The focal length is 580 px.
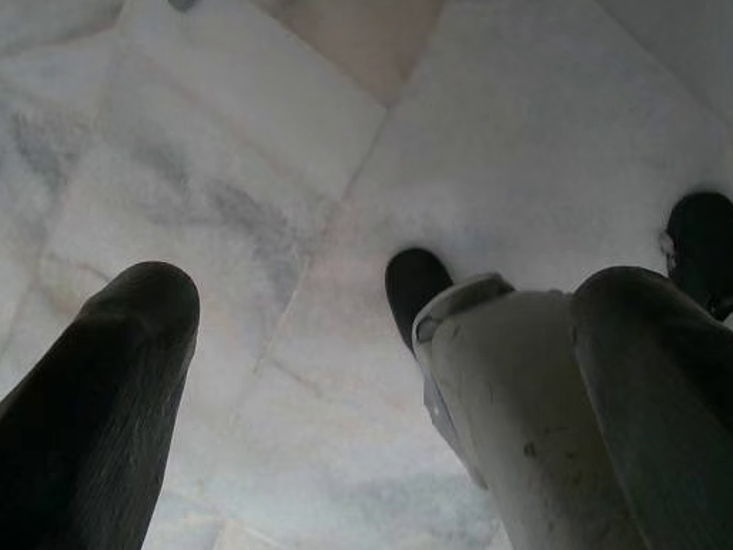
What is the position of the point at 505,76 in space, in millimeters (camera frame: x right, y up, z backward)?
(142, 204, -596)

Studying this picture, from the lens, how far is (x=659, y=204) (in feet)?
1.95

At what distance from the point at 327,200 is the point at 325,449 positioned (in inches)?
10.49

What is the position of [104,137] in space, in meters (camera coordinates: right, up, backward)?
(-0.287, 0.151, -0.623)

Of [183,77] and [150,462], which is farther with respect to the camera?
[183,77]

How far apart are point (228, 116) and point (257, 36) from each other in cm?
8.8

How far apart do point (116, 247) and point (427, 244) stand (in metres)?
0.33

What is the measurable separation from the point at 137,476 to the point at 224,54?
1.974ft

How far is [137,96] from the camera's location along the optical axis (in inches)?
24.18

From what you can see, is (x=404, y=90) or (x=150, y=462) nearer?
(x=150, y=462)

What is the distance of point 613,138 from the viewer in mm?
596

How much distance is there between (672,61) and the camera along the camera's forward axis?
1.946ft

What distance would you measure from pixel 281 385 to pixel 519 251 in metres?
0.28

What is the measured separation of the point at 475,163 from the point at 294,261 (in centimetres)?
21.1

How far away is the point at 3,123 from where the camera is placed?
62.7 centimetres

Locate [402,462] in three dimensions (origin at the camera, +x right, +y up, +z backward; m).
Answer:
(0.038, -0.201, -0.626)

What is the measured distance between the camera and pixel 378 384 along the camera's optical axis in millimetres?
617

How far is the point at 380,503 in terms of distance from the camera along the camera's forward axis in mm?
632

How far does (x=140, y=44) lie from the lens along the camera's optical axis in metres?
0.61

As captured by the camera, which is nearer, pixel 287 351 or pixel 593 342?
pixel 593 342

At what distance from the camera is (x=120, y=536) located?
7.0cm
